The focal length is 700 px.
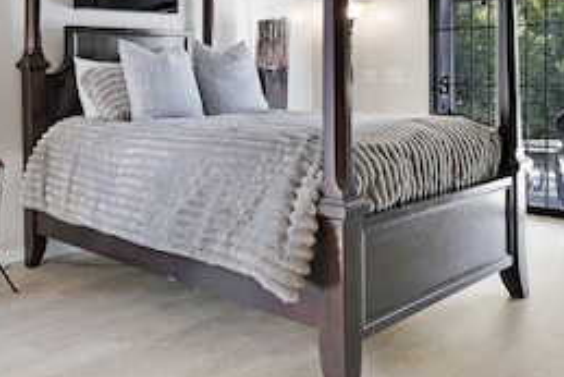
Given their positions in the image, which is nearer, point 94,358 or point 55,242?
point 94,358

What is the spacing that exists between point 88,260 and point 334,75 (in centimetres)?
235

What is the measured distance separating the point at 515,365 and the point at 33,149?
2600mm

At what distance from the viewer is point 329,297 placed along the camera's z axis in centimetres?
259

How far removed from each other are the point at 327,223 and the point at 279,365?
2.24ft

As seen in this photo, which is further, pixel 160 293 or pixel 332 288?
pixel 160 293

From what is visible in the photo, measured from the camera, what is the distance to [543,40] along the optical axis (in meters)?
5.61

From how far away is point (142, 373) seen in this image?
275 centimetres

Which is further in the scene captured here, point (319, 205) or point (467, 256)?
point (467, 256)

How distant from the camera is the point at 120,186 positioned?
3305 mm

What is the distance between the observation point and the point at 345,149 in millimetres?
2519

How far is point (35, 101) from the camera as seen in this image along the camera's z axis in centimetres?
395

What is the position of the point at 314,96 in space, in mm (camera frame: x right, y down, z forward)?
(267, -820, 6328)

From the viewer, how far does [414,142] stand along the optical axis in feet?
9.72

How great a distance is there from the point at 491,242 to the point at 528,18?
279 cm

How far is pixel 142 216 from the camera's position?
3.17 metres

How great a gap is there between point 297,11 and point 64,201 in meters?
3.18

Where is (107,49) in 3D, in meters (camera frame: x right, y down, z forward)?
(-1.12, -0.89, 4.36)

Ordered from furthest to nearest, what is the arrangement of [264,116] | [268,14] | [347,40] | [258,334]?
[268,14], [264,116], [258,334], [347,40]

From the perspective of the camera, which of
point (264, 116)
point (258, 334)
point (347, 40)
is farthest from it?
point (264, 116)

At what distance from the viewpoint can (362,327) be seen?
2690 millimetres

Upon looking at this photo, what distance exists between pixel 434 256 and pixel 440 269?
0.09 metres

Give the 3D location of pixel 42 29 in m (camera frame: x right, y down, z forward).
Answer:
(-1.46, -0.96, 4.06)
